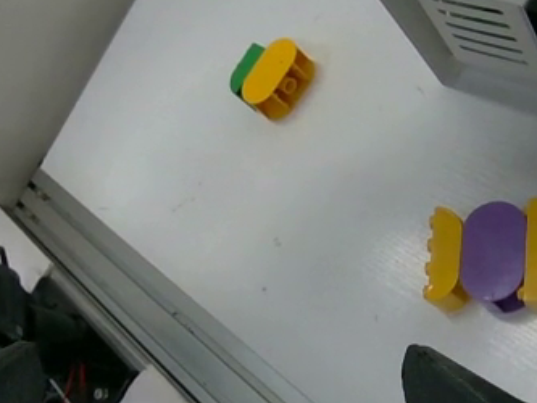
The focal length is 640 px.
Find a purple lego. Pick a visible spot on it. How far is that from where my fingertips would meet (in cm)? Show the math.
Where the fingertips would meet: at (219, 359), depth: about 14.9 cm
Purple lego: at (497, 226), depth: about 38.0 cm
Forward = object depth - fingertip depth = 38.0 - 14.9 = 23.1 cm
Right of the fingertips: about 15.8 cm
Down from the fingertips: about -5.0 cm
Distance = sqrt(forward^2 + right^2 + down^2) = sqrt(23.1^2 + 15.8^2 + (-5.0)^2) = 28.4 cm
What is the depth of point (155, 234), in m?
0.62
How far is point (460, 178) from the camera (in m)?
0.44
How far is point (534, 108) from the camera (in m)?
0.42
